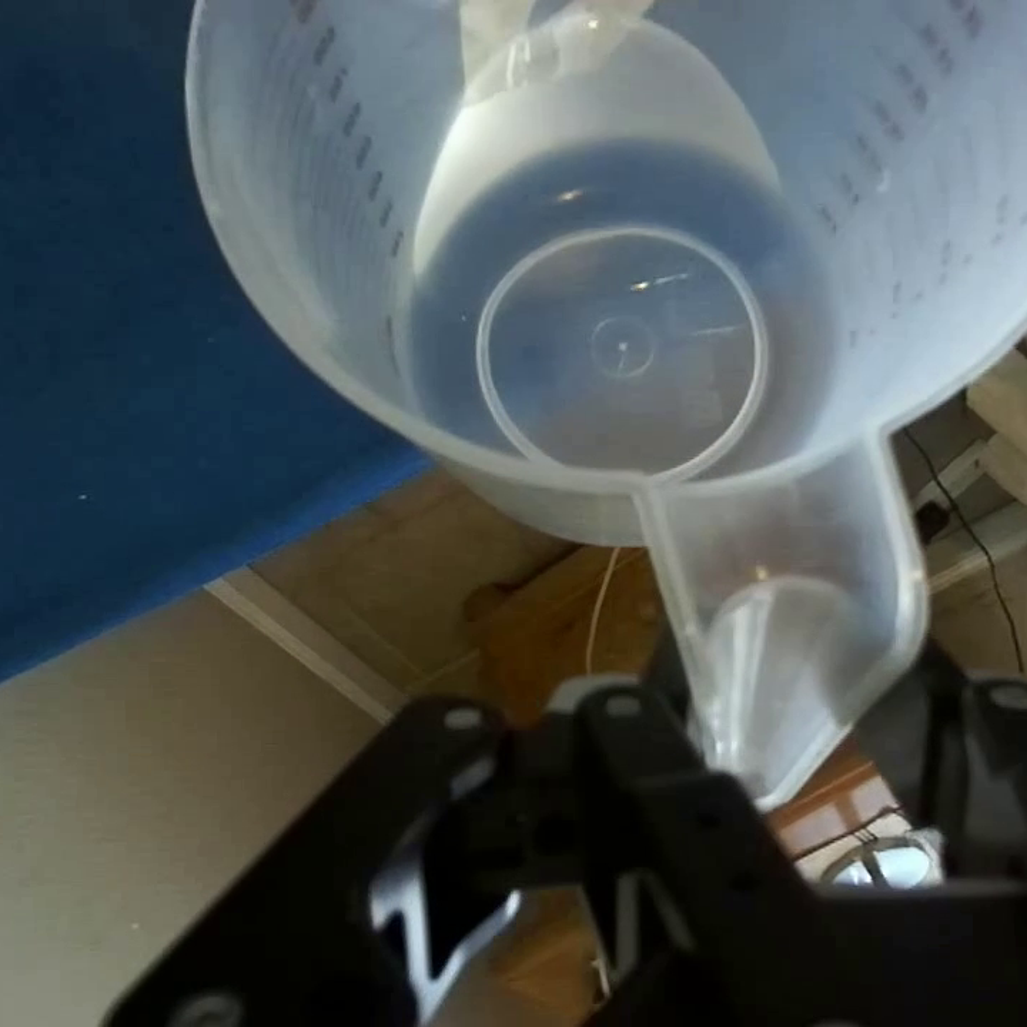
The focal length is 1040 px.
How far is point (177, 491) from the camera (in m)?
0.387
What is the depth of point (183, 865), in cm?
107.8
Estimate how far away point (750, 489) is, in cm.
15.0
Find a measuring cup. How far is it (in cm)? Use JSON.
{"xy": [645, 237], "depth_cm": 23.8}
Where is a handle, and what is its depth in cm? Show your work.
Location: (785, 551)
Endpoints: (681, 654), (927, 590)
Size in the image = sqrt((927 - 681)^2 + (654 - 590)^2) = 254 px
Real size: about 3.5 cm
Depth = focal length * real size / size in the image = 1040 * 3.5 / 254 = 14.3 cm
